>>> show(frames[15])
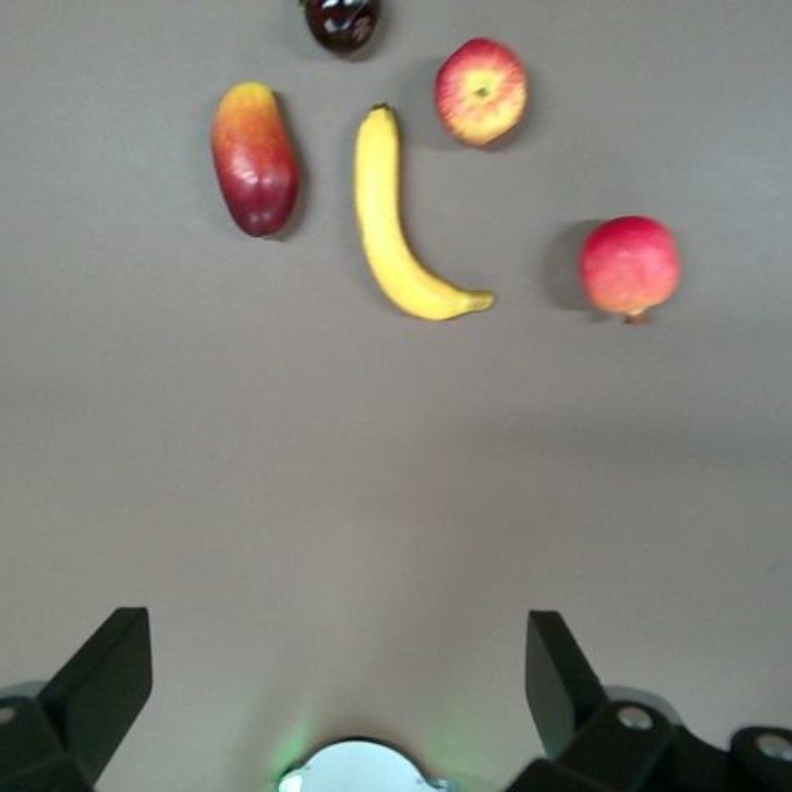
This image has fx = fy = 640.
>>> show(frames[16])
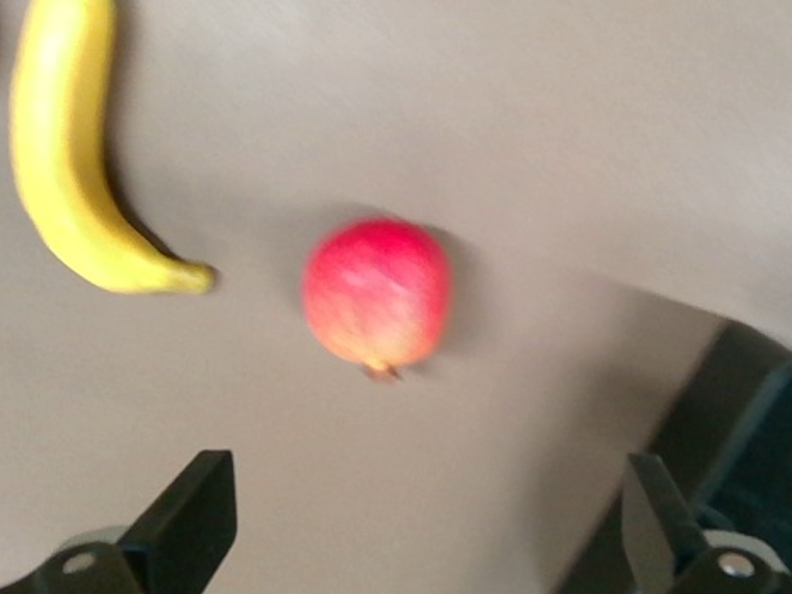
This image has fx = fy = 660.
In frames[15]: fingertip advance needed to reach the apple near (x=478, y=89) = 33.6 cm
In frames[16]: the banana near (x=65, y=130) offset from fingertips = 21.2 cm left, then 10.4 cm up, then 20.5 cm forward
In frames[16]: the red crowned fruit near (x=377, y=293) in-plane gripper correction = 3.4 cm left, then 2.3 cm up
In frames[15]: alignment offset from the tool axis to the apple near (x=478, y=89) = 8.5 cm right, then 26.8 cm up
